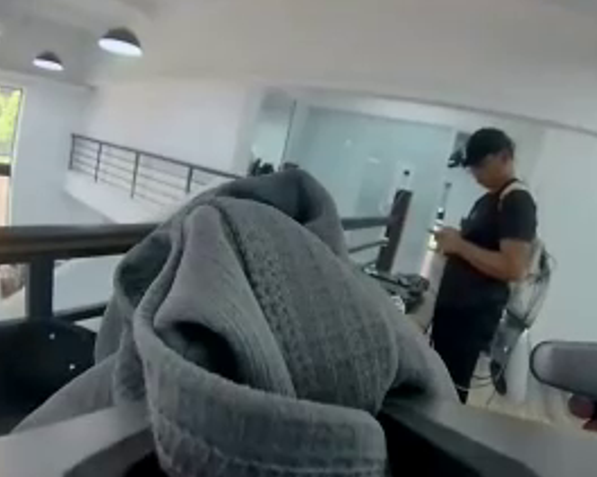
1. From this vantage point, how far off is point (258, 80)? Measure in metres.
Approximately 3.945 metres
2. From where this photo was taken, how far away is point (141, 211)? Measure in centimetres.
Approximately 519.0 centimetres
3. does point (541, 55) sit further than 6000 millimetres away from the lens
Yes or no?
No
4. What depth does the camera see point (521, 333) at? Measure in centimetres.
Approximately 133.1 centimetres
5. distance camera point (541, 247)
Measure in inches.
Approximately 50.9 inches
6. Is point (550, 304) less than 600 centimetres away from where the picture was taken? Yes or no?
Yes
